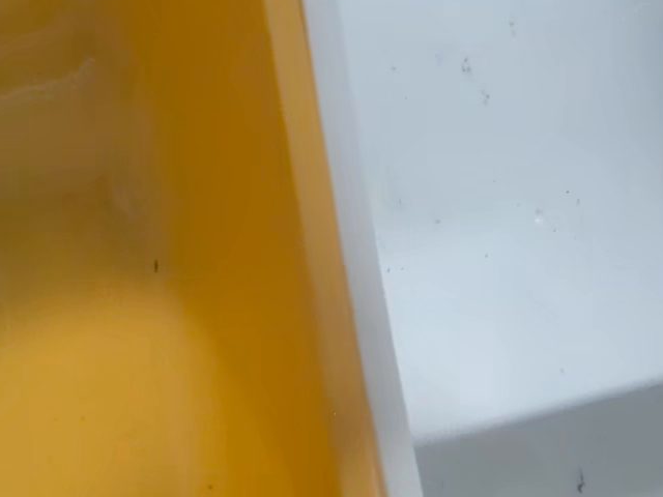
[INFO] the spot at pixel column 317, row 69 camera depth: 130 millimeters
[INFO] the spot at pixel column 434, row 348 range from camera: 218 millimeters
[INFO] the spot at pixel column 195, row 308 depth (from camera): 175 millimeters
[INFO] sensor-to-spot at pixel column 379, row 167 distance: 217 millimeters
